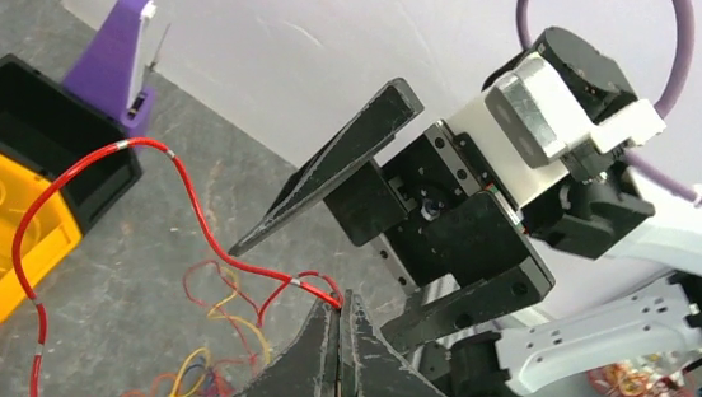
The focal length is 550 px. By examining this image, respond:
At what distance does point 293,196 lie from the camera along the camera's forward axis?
0.28m

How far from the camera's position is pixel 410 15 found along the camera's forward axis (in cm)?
73.4

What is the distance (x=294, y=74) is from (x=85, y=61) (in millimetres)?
306

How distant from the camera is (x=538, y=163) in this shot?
0.815ft

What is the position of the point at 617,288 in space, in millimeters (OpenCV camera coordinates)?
(444, 150, 906)

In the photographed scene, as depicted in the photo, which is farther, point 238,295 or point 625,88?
point 238,295

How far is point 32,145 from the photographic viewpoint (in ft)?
2.06

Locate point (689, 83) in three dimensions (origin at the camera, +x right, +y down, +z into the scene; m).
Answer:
(0.427, -0.145, 0.699)

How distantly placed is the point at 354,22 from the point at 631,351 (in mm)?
527

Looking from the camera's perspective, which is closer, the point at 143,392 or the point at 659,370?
the point at 143,392

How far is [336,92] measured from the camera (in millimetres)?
822

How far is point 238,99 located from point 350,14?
0.23m

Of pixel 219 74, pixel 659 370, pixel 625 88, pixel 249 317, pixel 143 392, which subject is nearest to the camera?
pixel 625 88

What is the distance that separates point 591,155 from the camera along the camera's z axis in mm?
238

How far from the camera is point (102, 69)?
0.60m

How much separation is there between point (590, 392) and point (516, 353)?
409 mm

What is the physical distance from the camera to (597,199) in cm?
36.0

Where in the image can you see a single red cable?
(73, 174)
